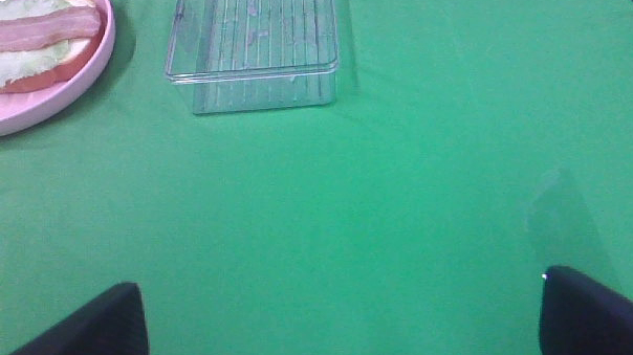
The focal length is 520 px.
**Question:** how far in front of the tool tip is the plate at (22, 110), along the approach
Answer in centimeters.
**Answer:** 30.0

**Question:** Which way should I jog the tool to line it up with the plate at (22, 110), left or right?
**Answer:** left

